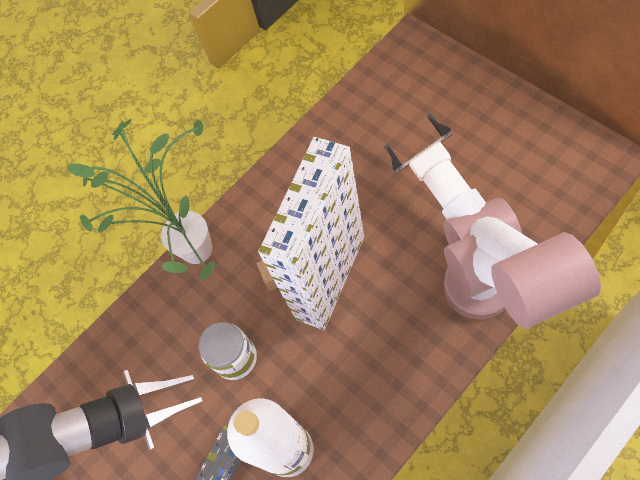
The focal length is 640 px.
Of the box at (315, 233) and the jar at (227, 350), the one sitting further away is the jar.
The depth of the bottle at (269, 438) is 84.5cm.
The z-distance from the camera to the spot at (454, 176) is 110.7cm.
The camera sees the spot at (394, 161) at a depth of 114.5cm.
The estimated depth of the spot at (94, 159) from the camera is 234.8cm.
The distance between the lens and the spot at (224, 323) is 109.1cm.
